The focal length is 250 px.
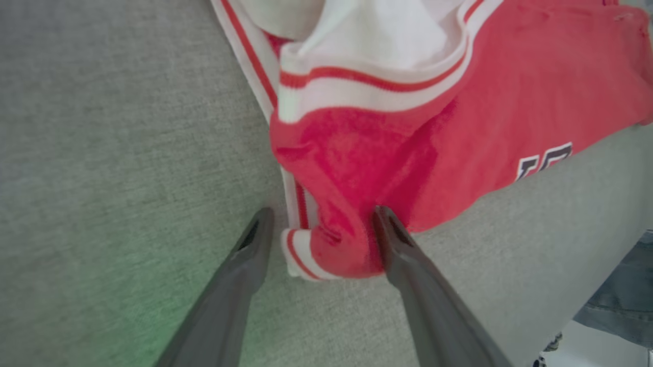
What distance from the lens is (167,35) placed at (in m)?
0.093

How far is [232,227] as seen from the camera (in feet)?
0.313

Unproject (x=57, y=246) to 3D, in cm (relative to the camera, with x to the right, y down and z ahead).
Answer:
(-8.6, 2.3, 7.7)

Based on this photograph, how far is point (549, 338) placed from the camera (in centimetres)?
18.8

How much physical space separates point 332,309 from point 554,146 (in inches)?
6.62

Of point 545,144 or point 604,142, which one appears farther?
point 604,142

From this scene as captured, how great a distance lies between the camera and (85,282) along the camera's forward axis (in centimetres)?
7.9

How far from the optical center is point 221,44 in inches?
3.90

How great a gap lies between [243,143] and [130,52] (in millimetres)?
51

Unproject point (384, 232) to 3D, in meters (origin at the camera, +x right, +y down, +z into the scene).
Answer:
(0.020, 0.019, 0.086)

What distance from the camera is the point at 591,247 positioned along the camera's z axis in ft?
0.674

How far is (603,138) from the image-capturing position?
0.205 m

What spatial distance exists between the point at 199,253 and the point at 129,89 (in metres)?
0.063

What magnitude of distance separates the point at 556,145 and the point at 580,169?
0.204 ft

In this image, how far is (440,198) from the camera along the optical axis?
4.47 inches

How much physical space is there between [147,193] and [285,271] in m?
0.058

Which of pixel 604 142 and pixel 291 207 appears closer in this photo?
pixel 291 207

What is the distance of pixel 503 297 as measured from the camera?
157 mm

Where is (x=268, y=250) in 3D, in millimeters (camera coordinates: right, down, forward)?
(-19, 25, 87)

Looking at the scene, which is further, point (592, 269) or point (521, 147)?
point (592, 269)

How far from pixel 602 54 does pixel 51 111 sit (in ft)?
1.128

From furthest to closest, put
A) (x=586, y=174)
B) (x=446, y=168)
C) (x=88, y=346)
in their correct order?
(x=586, y=174) > (x=446, y=168) > (x=88, y=346)

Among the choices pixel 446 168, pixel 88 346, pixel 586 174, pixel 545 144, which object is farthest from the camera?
pixel 586 174
